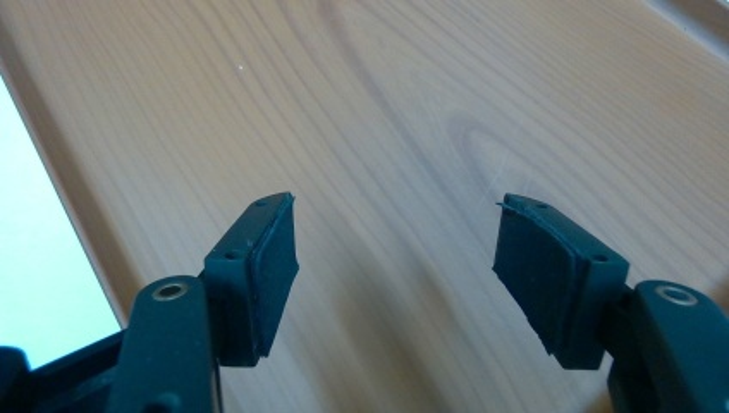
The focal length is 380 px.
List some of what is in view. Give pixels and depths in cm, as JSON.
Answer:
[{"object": "bare tray", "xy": [387, 110], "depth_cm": 15.6}]

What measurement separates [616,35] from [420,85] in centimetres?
9.2

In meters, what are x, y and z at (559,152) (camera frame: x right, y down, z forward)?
(0.077, -0.021, 0.147)

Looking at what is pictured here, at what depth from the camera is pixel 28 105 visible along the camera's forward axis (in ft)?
0.531

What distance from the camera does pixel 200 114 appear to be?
0.520 ft

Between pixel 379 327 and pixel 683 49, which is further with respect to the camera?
pixel 683 49

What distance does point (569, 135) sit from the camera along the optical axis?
0.490 ft

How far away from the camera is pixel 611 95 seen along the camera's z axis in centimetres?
15.5

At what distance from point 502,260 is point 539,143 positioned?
0.072 meters

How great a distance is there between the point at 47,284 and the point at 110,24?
4.79 inches

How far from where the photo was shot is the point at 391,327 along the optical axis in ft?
0.419

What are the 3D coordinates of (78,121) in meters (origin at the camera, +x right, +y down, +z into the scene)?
(-0.122, -0.036, 0.159)

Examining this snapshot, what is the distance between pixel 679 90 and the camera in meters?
0.155

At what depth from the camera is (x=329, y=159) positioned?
150 millimetres

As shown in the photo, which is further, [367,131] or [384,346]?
[367,131]

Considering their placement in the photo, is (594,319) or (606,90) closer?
(594,319)

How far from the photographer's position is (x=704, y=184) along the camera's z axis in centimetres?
14.0

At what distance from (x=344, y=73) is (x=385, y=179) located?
54mm
